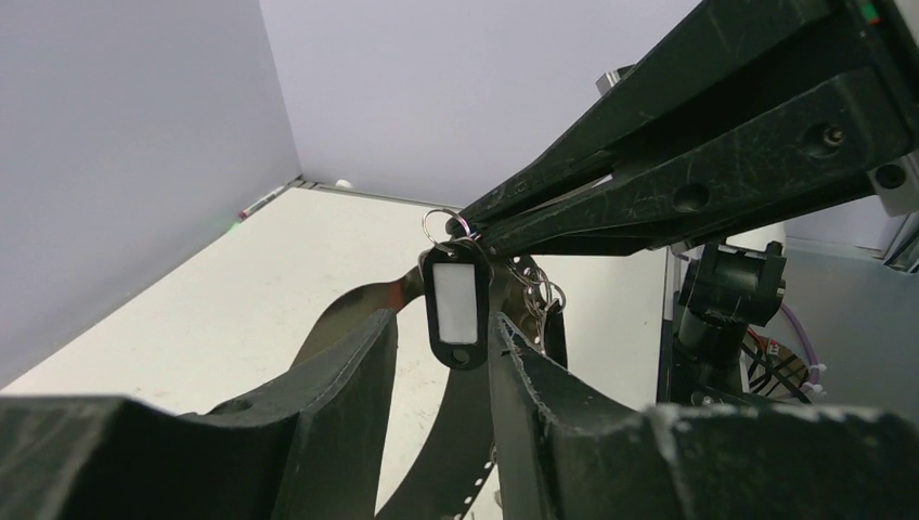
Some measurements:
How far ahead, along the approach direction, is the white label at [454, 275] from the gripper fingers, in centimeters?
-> 1.7 centimeters
